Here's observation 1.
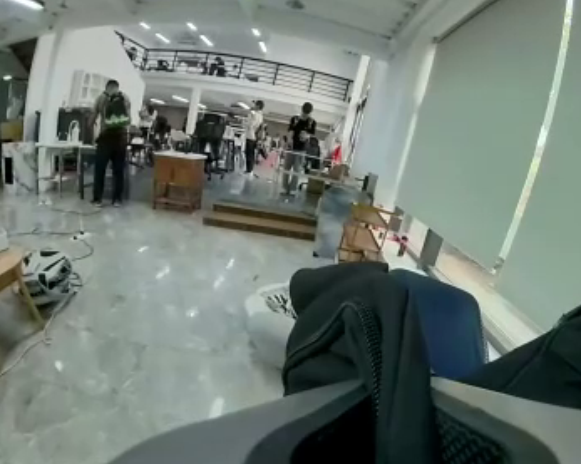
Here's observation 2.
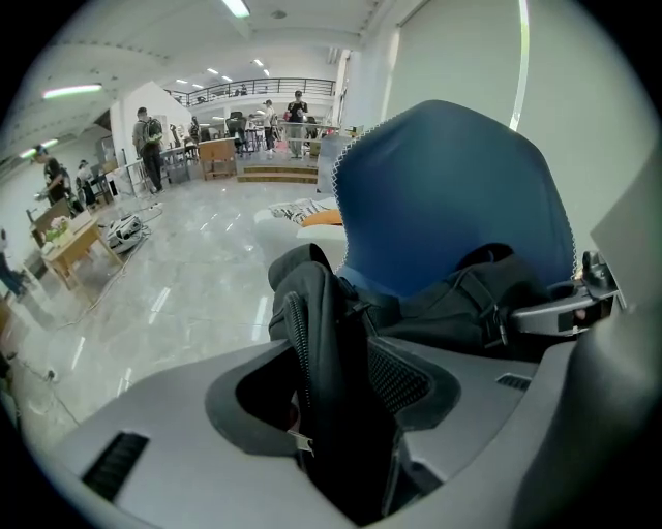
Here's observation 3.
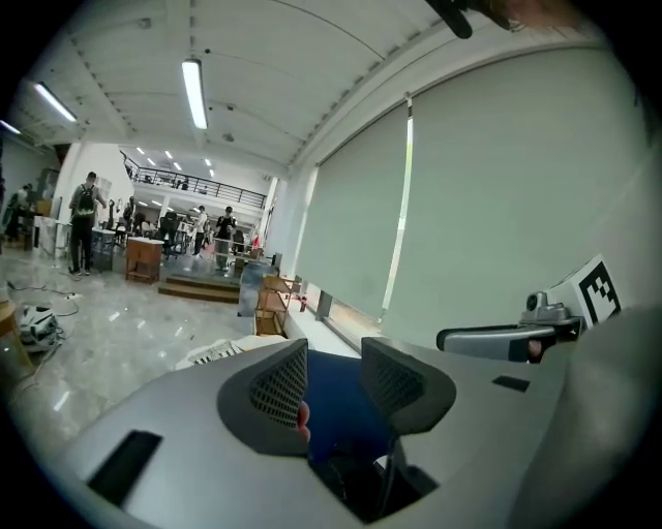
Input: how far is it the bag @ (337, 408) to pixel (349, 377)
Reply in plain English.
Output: My estimate is 0.10 m.
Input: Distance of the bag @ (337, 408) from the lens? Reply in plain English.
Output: Estimated at 0.33 m.
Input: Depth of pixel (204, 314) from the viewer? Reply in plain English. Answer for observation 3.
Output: Close to 1.69 m.
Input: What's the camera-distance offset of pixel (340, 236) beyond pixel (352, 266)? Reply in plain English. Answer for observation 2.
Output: Pixel (340, 236) sits 0.25 m further back.
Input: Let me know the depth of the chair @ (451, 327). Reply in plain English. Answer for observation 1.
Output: 0.54 m or so.
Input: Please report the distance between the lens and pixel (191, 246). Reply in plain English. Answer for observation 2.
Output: That's 0.98 m.
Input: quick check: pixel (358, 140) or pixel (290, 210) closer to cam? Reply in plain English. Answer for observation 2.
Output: Pixel (358, 140) is closest.
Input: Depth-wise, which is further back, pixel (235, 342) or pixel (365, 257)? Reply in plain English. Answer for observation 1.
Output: The farther one is pixel (365, 257).
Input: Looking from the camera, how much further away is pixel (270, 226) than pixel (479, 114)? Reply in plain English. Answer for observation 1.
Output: About 2.11 m.
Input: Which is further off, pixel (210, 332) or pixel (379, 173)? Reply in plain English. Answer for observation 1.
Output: Pixel (379, 173) is farther.
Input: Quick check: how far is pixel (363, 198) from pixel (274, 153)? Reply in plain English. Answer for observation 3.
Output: roughly 2.54 m
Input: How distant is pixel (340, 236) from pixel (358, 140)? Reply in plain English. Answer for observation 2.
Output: It's about 0.42 m.
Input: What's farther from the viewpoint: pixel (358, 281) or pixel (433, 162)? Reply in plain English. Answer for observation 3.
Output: My answer is pixel (358, 281).
